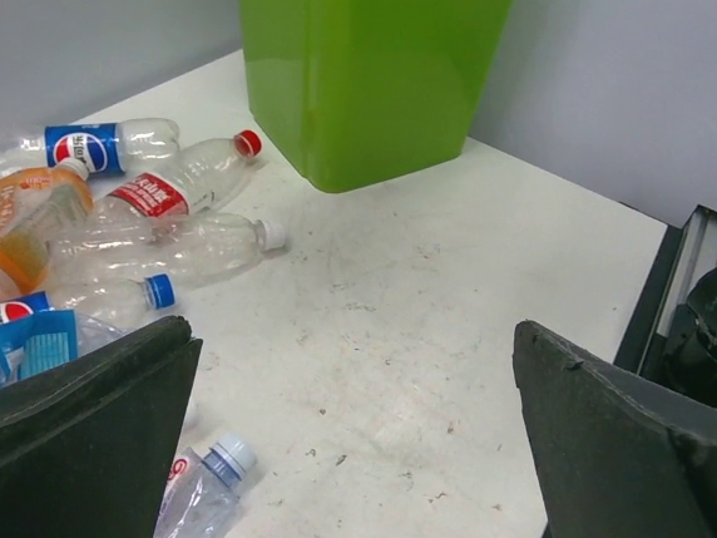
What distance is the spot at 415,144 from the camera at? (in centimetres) 67.0
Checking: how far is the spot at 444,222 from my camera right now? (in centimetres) 64.4
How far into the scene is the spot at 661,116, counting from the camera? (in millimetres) 682
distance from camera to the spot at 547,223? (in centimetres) 66.3
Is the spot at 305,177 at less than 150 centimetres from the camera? yes
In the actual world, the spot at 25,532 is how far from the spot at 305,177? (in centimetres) 61.4
